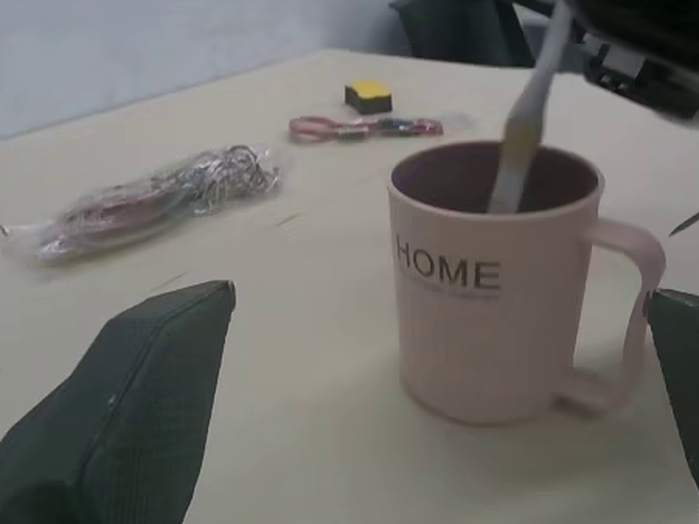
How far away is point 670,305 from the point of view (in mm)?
93

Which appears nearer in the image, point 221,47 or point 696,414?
point 696,414

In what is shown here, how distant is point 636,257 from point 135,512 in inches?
7.16

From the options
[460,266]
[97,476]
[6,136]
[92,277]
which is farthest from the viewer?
[6,136]

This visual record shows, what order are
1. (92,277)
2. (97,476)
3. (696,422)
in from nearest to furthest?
(97,476), (696,422), (92,277)

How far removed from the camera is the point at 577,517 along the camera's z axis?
201mm

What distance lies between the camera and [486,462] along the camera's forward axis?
22.5 cm

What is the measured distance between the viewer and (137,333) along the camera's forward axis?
76 millimetres

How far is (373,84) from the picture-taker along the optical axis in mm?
681

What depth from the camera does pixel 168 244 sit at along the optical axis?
40.1 cm

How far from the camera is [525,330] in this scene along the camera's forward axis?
0.714 ft

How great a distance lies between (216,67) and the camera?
79.5 centimetres

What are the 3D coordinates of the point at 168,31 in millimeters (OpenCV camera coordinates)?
(-213, -273, 742)

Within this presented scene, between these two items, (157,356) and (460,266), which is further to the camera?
(460,266)

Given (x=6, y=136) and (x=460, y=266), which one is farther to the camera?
(x=6, y=136)

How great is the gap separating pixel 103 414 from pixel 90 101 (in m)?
0.715

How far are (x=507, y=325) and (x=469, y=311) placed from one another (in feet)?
0.049

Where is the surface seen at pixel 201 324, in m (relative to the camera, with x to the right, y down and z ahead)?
(-0.021, 0.009, 0.088)

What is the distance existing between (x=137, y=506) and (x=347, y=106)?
653 millimetres

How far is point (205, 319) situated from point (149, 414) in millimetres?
22

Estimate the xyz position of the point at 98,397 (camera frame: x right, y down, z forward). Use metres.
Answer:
(-0.026, 0.014, 0.066)

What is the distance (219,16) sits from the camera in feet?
2.563

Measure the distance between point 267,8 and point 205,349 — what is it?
2.674 ft
